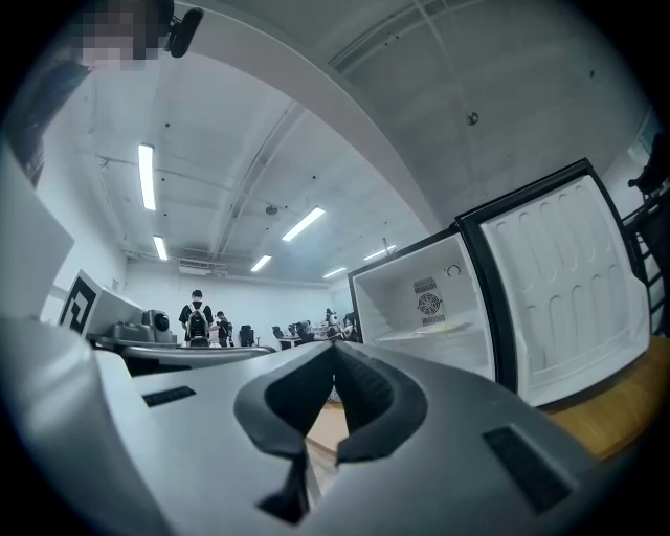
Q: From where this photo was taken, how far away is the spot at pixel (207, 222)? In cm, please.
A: Roughly 287.3 cm from the viewpoint.
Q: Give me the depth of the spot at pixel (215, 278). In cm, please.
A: Maybe 422.0 cm.
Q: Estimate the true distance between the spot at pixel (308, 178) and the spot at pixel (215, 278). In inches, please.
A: Straight line: 162.2 in.
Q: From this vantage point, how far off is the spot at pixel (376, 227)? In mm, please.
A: The depth is 4530 mm.
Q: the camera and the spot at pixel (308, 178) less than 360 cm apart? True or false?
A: true
